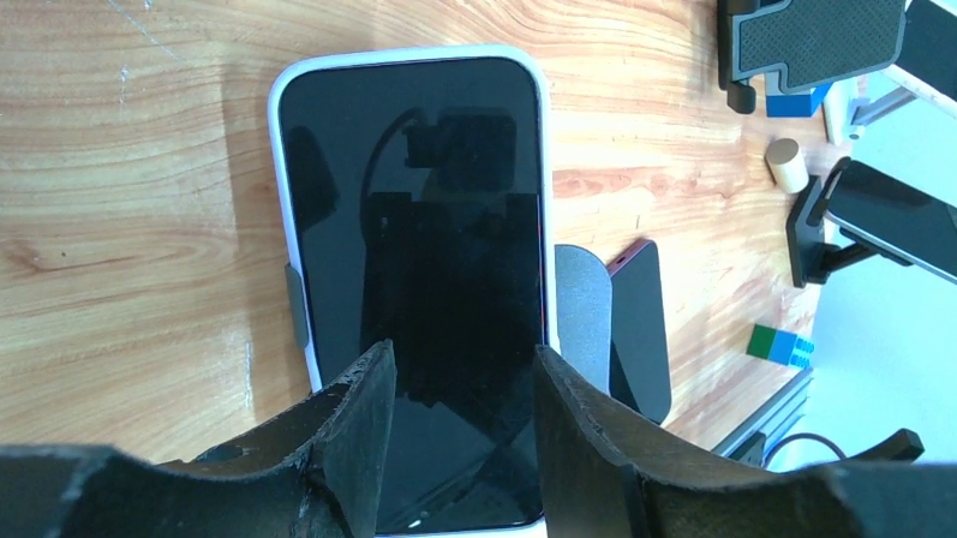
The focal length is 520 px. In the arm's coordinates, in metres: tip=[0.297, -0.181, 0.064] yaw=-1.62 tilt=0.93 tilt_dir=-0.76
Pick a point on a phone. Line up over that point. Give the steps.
Phone: at (414, 168)
Spot straight below the gripper: (449, 348)
Offset right in the image: about -0.008 m
Offset up in the image: about 0.051 m
Image right, in the arm's axes = (cos(yaw), sin(yaw)) = (cos(-1.62), sin(-1.62)) = (-0.049, -0.999)
Image up, in the arm's axes = (-sin(yaw), cos(yaw)) = (0.999, -0.049)
Move = offset right * image right + offset up * image up = -0.008 * (-0.049, -0.999) + 0.051 * (0.999, -0.049) = (0.051, 0.005) m
Target = tip + move = (0.297, -0.181) + (0.051, 0.005) = (0.348, -0.176) m
Distance to move = sqrt(0.051^2 + 0.005^2) = 0.051 m
Lined up before moving (within 0.02 m)? 0.051 >= 0.02, so no
